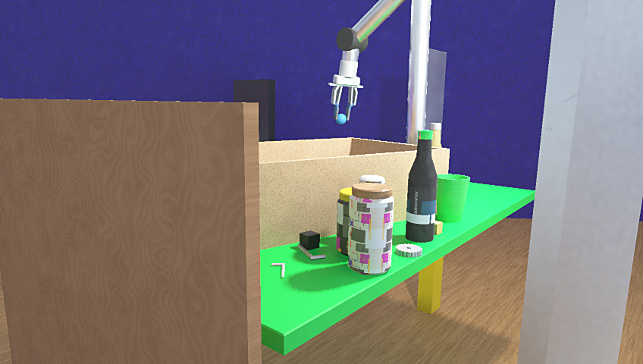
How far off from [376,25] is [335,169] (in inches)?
29.59

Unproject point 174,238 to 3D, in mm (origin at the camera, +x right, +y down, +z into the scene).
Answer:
(-186, 71, 545)

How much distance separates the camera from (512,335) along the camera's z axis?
2146mm

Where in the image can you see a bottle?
(421, 192)

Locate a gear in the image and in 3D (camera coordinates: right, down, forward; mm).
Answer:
(409, 250), at (166, 130, 821)

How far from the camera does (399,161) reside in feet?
3.38

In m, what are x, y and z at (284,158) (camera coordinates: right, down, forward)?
(-0.110, -0.069, 1.296)

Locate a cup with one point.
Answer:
(451, 197)

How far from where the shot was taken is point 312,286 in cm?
68.1

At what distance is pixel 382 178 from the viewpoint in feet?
2.91

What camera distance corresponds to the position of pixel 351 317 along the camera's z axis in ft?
7.56

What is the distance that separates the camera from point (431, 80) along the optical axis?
2810 mm

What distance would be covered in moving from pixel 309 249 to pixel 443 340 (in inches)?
60.01

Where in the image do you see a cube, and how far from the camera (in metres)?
(309,240), 0.843 metres

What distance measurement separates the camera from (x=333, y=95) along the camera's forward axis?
158.4cm

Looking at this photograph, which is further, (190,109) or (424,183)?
(424,183)

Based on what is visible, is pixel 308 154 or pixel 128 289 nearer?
pixel 128 289

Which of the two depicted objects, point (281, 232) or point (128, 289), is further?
point (281, 232)

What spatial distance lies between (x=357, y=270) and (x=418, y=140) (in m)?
0.32

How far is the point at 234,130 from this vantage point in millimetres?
443

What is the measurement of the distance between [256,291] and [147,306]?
23.0 centimetres
